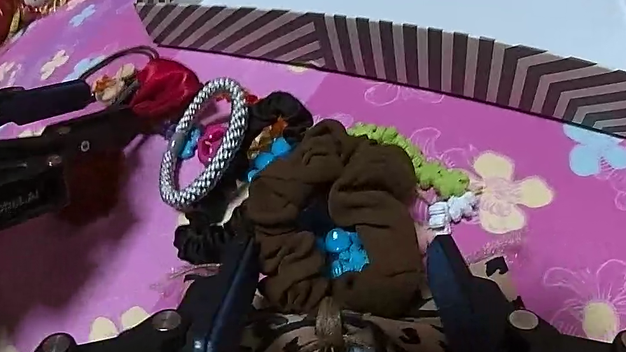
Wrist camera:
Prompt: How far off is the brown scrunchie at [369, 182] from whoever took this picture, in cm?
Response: about 11.5 centimeters

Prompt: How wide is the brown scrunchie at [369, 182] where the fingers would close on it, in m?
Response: about 0.047 meters

